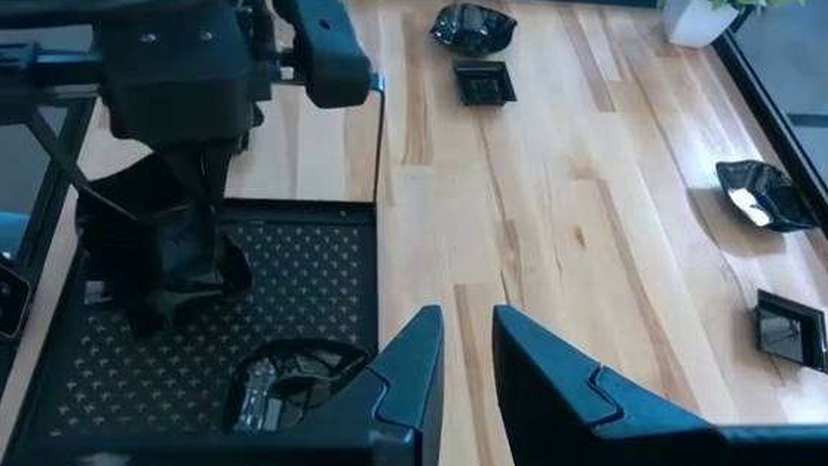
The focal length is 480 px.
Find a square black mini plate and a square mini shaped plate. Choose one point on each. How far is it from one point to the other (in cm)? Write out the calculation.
Square black mini plate: at (485, 86), depth ≈ 52.6 cm
Square mini shaped plate: at (788, 321), depth ≈ 43.7 cm
Difference in the image plane ≈ 36.2 cm
Depth difference = 52.6 − 43.7 = 8.9 cm
Straight-line distance = √(difference in the image plane² + depth difference²) = √(36.2² + 8.9²) = 37.3 cm
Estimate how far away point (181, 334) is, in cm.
35.6
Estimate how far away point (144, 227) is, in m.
0.293
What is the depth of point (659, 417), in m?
0.061
